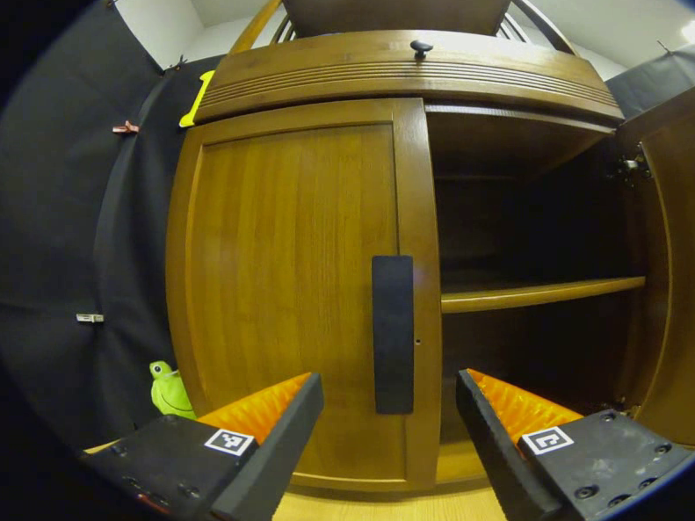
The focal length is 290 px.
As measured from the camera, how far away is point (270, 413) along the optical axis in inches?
4.09

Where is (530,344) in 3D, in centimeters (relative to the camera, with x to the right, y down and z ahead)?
(43.1, 24.3, 54.8)

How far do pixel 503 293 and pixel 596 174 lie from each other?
26.1cm

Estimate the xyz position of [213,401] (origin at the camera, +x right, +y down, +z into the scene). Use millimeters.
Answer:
(-162, 186, 262)

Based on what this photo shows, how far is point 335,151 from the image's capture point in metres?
0.250

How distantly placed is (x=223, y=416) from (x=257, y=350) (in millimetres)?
167

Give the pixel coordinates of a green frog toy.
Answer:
[169,389]

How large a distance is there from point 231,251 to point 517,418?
26.7 cm

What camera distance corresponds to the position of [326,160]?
9.89 inches

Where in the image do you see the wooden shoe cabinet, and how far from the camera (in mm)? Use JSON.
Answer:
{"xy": [397, 82], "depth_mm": 242}

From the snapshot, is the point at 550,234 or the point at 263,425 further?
the point at 550,234

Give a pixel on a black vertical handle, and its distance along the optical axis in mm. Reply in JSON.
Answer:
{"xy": [393, 332], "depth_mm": 199}

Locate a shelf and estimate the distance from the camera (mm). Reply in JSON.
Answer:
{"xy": [538, 293], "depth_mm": 227}

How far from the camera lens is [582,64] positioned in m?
0.196

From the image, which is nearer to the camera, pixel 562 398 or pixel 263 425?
pixel 263 425

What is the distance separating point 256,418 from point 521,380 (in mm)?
684

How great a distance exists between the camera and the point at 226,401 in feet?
0.855

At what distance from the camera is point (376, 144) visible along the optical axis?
24.6 centimetres

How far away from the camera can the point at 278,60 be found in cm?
27.2

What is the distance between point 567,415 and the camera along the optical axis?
69 mm
